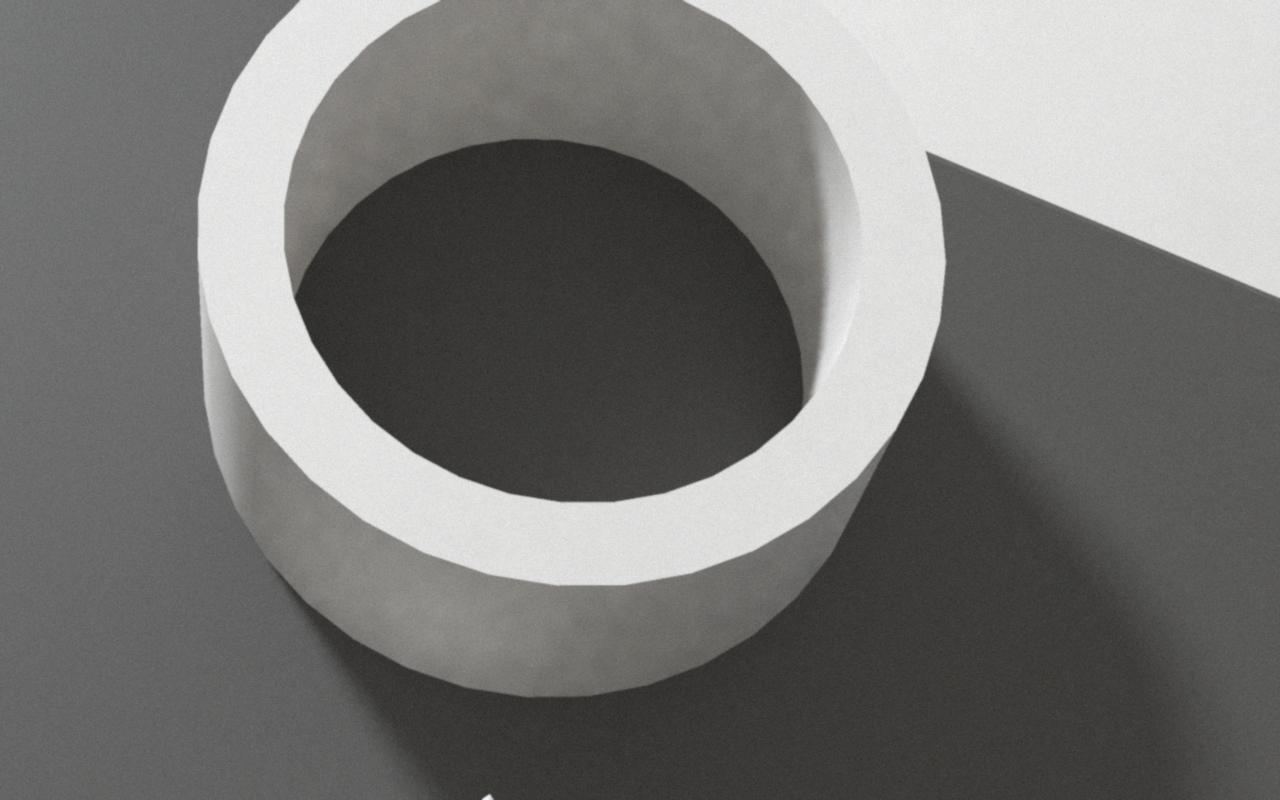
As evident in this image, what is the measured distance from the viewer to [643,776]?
420 mm

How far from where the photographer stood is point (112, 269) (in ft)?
1.443

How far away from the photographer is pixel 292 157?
0.397 m

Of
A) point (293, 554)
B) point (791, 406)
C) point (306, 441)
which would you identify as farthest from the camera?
point (791, 406)

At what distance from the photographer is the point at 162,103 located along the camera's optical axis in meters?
0.451

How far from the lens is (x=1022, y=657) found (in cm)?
43.3

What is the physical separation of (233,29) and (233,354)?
0.088 m

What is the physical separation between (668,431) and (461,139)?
54 mm

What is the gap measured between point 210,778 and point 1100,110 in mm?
896

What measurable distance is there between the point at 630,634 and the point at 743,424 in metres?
0.052

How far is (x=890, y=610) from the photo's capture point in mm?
434

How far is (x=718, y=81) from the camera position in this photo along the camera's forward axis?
426mm

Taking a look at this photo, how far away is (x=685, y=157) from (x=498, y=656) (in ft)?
0.280

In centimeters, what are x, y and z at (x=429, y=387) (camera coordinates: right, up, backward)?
(-3.0, 0.2, -43.8)

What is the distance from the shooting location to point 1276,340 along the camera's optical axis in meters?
0.457

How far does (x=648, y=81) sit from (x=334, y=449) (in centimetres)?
8.4

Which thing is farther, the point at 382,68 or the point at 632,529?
the point at 382,68

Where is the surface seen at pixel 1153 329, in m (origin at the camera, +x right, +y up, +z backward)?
(0.077, 0.011, -0.455)

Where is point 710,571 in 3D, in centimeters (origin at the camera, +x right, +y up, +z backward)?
(0.9, -2.2, -38.4)

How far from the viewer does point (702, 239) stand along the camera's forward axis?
452mm

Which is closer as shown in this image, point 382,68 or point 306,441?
point 306,441

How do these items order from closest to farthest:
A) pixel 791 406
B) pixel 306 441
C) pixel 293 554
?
pixel 306 441
pixel 293 554
pixel 791 406

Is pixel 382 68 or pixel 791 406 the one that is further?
pixel 791 406
